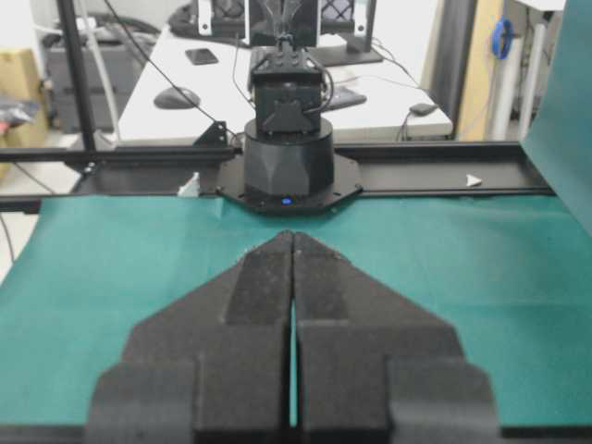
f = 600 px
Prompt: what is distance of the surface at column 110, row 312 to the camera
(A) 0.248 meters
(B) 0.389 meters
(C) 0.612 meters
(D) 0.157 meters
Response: C

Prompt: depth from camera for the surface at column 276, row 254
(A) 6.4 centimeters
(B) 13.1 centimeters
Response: B

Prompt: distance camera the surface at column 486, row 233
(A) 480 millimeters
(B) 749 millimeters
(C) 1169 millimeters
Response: B

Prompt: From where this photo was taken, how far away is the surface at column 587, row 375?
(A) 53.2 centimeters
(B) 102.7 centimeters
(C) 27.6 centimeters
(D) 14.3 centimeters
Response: A

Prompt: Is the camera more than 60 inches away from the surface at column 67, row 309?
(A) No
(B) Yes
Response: A

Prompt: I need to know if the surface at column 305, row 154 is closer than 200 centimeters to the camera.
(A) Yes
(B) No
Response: A

